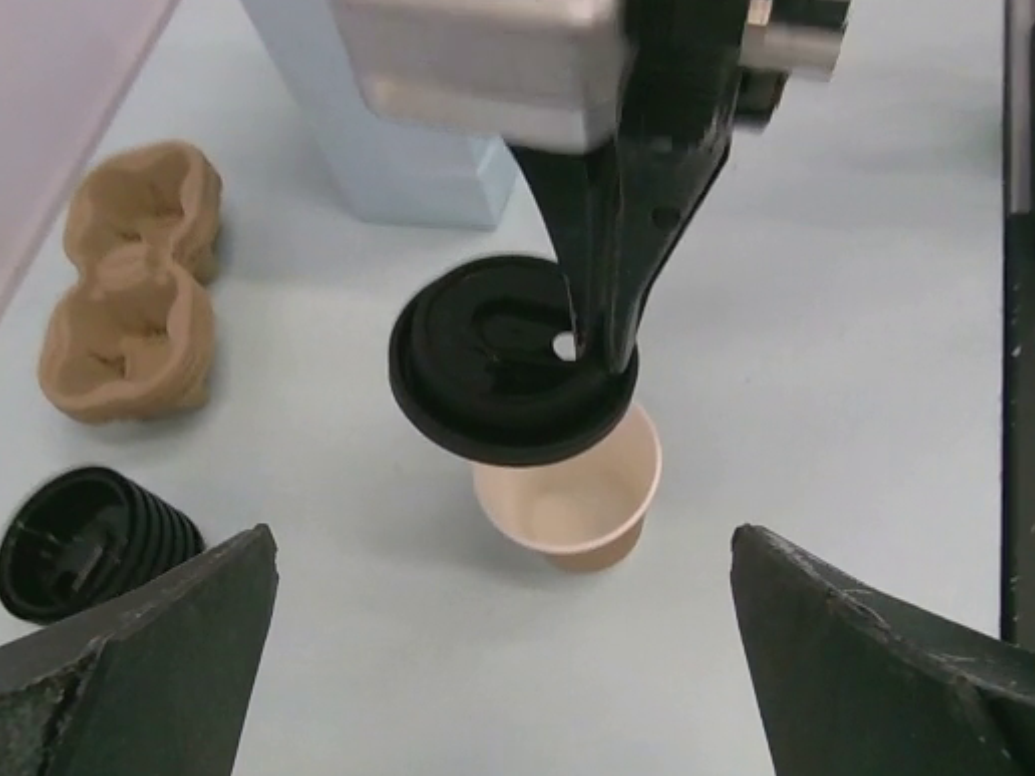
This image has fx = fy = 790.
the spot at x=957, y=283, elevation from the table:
0.00 metres
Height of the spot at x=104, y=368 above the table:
0.03 metres
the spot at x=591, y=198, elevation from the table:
0.27 metres
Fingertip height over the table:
0.28 metres
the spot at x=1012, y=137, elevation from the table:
0.00 metres
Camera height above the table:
0.42 metres
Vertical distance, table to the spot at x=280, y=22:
0.16 metres
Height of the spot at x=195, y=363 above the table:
0.05 metres
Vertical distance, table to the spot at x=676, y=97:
0.31 metres
